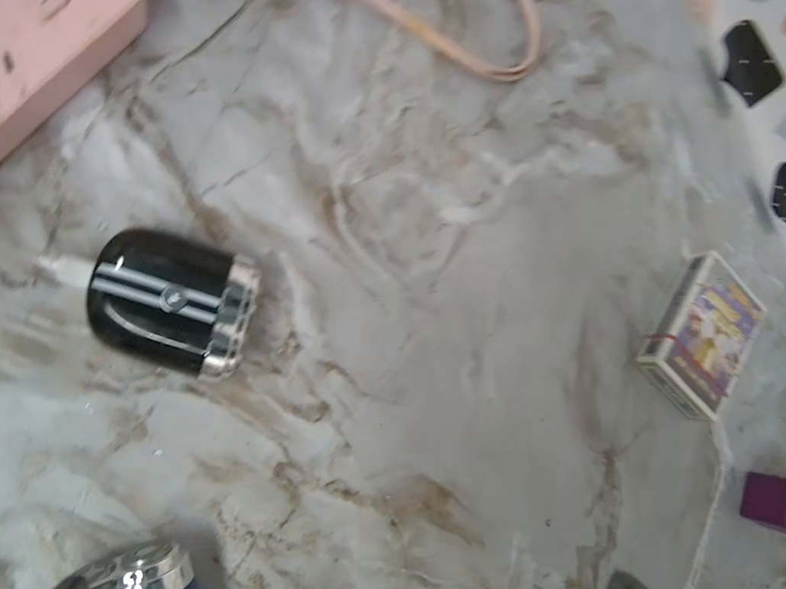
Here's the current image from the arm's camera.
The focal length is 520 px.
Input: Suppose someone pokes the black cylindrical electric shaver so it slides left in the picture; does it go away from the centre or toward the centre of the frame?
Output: Away from the centre
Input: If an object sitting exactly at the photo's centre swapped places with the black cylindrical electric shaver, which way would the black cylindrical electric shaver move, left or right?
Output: Right
